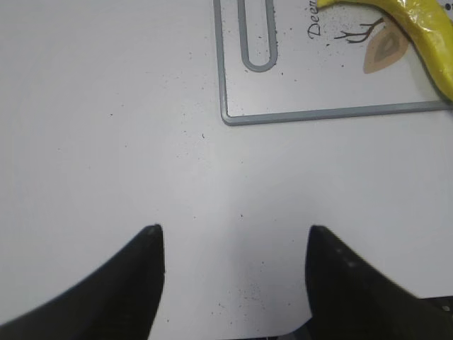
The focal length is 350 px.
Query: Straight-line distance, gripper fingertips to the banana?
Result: The distance from the fingertips to the banana is 350 mm.
